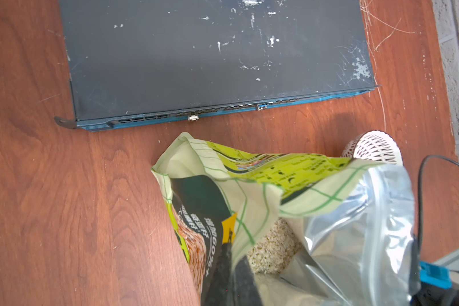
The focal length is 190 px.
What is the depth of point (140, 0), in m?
0.224
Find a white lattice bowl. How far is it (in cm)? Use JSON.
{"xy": [372, 146], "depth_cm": 34.1}
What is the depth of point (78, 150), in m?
0.229
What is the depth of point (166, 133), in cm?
26.2
